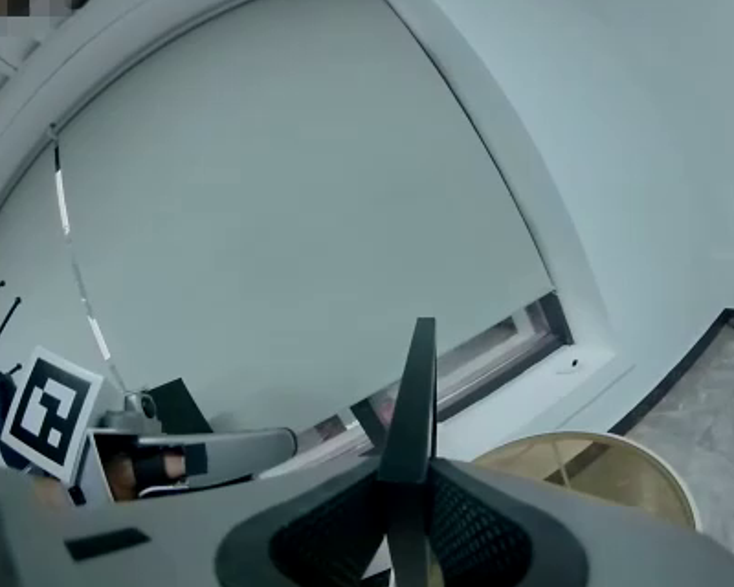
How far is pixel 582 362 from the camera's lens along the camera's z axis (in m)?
0.84

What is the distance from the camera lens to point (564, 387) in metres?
0.78

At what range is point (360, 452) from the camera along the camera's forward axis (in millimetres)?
1030

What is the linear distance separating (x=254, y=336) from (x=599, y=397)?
4.104 feet

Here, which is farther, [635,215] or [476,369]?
[476,369]

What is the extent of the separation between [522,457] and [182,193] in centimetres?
142.3

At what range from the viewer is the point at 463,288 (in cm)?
94.6

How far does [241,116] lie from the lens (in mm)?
981

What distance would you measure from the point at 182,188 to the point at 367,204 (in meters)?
0.70

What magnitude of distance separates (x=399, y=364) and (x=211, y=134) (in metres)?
1.11

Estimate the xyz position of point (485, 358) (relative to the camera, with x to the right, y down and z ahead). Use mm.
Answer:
(573, 313, 1250)

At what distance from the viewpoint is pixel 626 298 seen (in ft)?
2.47

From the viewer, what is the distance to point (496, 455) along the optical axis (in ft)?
2.04

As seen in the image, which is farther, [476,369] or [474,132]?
[476,369]

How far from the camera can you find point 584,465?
48.8cm

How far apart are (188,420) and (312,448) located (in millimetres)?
626

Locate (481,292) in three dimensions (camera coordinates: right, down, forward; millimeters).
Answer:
(408, -9, 945)

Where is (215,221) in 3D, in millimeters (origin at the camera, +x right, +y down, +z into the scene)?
(-540, -263, 961)

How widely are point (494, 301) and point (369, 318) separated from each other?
45.5 centimetres

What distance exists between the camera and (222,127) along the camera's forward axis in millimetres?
979
